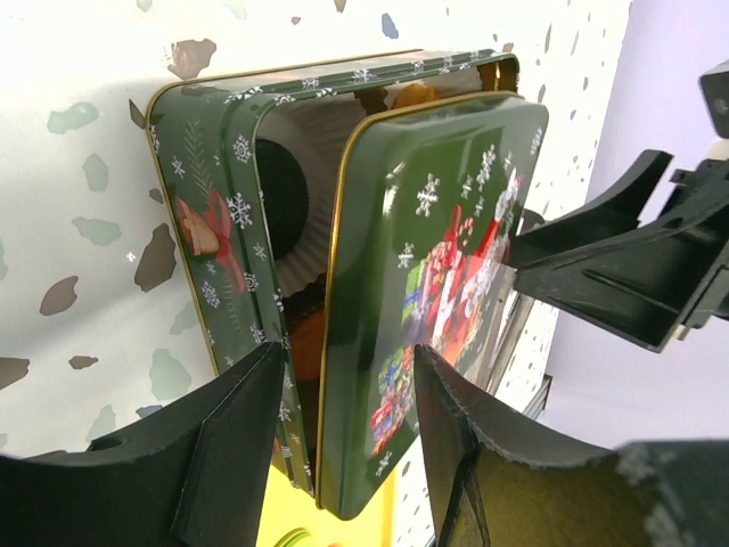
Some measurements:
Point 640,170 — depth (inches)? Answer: 11 inches
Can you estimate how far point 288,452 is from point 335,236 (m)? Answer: 0.10 meters
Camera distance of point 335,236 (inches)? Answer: 5 inches
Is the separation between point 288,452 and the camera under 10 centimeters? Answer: no
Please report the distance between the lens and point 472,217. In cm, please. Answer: 19 centimeters
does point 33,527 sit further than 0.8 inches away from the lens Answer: yes
